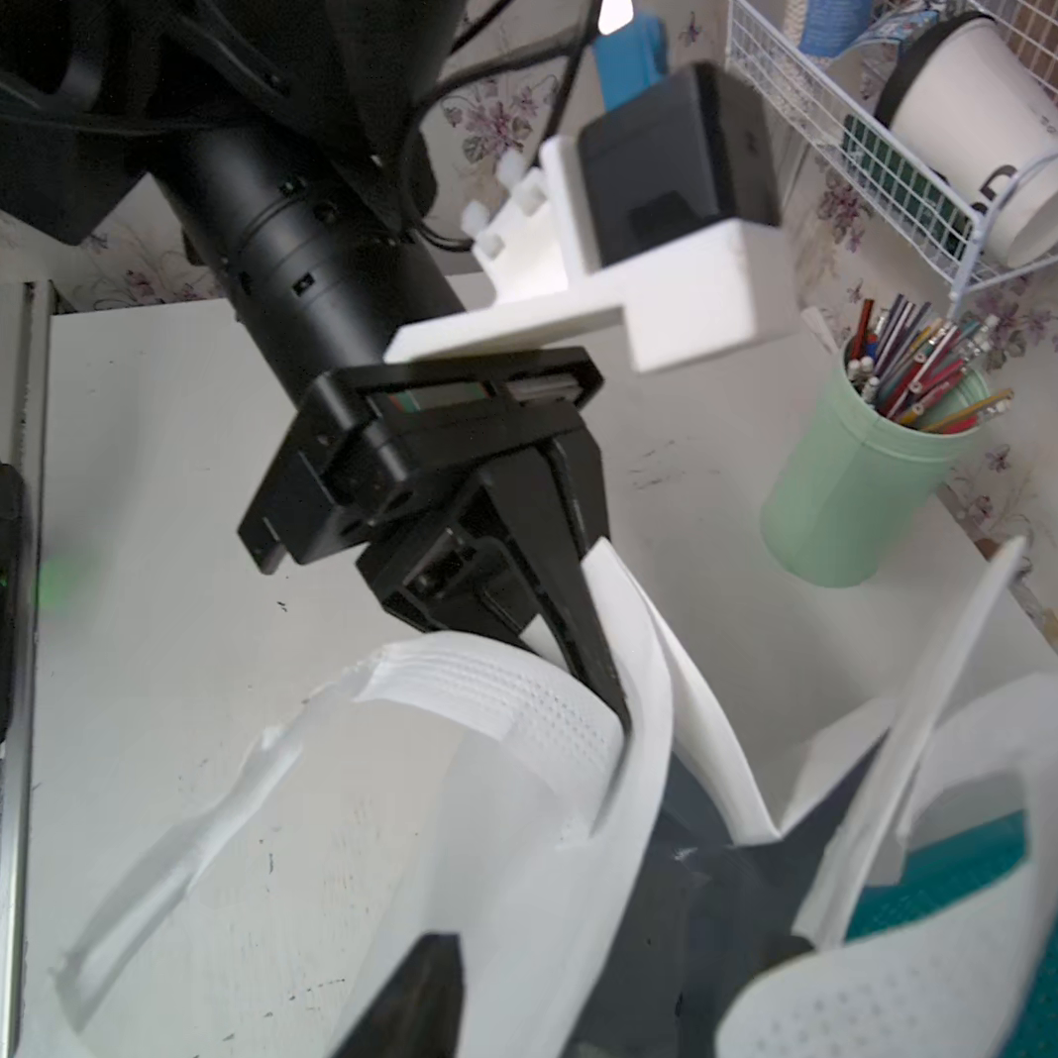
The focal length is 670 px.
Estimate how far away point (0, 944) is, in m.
0.341
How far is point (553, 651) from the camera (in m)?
0.199
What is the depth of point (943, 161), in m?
0.393
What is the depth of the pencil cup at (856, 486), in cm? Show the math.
Actual span ≈ 9.2 cm
Opposite edges: (792, 453), (911, 514)
Apparent span = √((911 - 792)² + (514 - 453)²) = 134 px
Depth = focal length · actual span / apparent span = 670 · 9.2 / 134 = 46.0 cm
